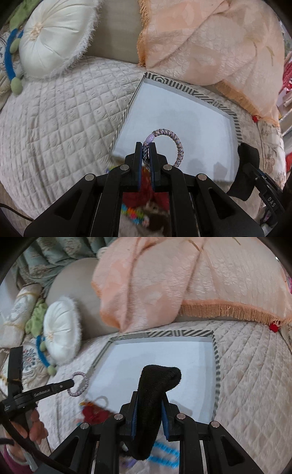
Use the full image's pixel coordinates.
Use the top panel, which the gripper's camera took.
[INFO] more remote of the quilted bed located at (54,113) and the striped tray located at (184,87): striped tray
[INFO] depth to point (170,95) (cm): 30.2
[INFO] point (86,153) depth (from camera) (cm): 19.0
